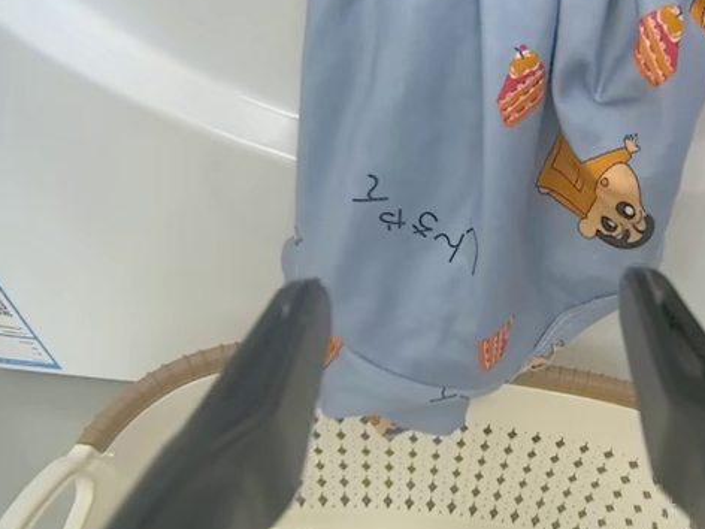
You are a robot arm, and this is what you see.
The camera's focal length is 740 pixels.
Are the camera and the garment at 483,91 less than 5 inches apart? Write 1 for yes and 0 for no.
0

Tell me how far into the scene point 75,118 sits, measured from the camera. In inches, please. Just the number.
11.1

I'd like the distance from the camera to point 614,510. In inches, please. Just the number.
14.9

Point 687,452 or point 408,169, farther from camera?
point 408,169

